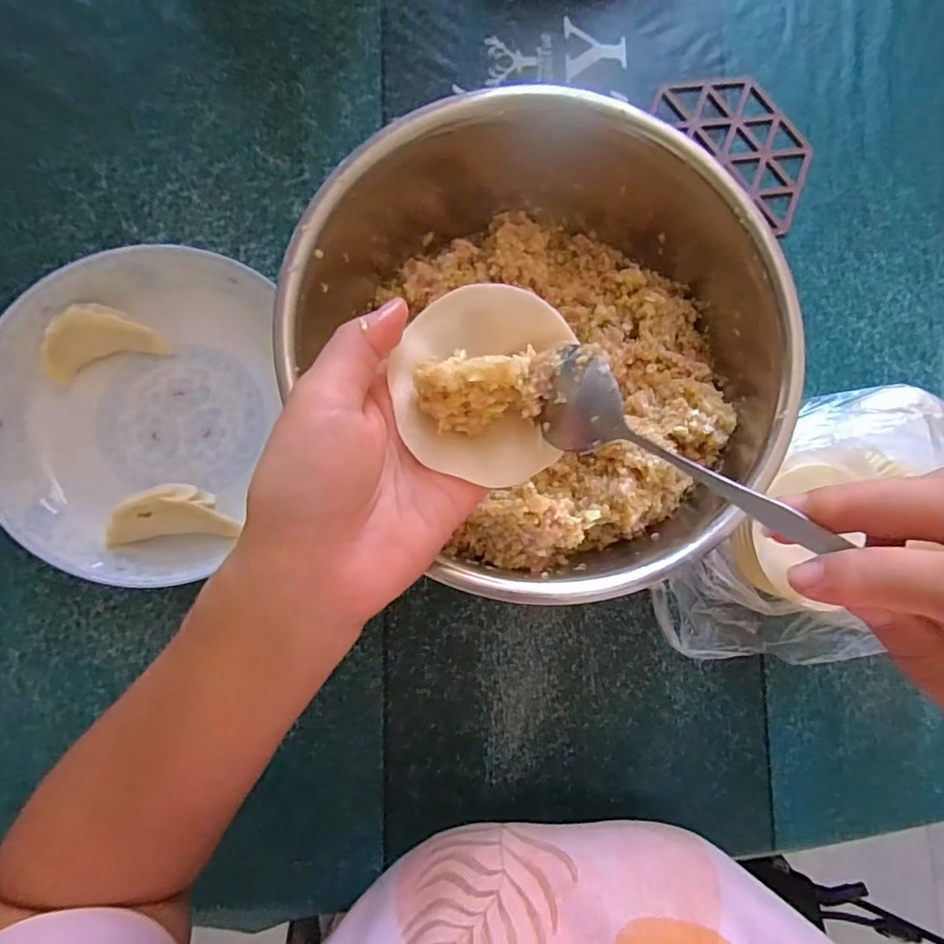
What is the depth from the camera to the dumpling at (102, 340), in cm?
32.6
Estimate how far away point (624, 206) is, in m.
0.27
